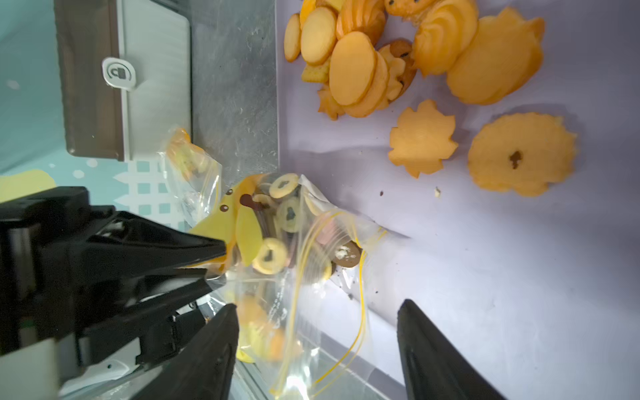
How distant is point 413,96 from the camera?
16.0 cm

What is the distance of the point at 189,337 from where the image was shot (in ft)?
1.485

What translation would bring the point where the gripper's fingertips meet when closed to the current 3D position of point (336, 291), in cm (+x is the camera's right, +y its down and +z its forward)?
(2.1, 4.0, 12.8)

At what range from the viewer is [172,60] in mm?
509

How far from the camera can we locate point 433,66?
0.135 metres

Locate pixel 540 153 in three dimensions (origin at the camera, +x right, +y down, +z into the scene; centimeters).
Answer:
(11.2, -1.8, 11.1)

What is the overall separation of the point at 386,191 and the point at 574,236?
100mm

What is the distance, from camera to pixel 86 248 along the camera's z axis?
0.125 m

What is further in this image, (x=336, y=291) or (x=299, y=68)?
(x=299, y=68)

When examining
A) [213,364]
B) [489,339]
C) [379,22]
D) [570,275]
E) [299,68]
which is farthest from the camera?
[299,68]

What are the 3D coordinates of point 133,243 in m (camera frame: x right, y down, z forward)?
(-0.114, 0.030, 0.141)

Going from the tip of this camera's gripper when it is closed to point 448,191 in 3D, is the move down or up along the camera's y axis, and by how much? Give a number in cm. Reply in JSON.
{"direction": "up", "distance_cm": 5.2}

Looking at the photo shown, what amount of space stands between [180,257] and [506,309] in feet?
0.675

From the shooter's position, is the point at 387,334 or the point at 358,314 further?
the point at 358,314

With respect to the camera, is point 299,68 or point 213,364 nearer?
point 213,364

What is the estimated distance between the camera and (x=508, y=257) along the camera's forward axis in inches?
4.97

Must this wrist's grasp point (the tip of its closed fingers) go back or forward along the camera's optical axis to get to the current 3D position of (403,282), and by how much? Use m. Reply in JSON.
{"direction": "forward", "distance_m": 0.076}

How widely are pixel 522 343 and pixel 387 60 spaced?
0.175 meters

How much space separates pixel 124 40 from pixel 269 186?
1.613ft

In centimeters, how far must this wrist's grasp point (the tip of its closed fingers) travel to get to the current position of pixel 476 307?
10.9

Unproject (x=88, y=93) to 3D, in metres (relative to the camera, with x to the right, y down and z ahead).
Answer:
(-0.429, -0.176, 0.425)

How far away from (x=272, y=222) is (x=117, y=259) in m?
0.100

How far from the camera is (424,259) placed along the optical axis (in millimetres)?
159

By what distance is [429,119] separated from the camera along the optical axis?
0.141 metres

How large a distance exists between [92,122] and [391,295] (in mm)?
593

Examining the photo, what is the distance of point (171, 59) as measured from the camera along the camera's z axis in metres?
0.507

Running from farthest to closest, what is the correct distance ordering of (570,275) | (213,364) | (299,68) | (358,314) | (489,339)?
(299,68)
(358,314)
(489,339)
(570,275)
(213,364)
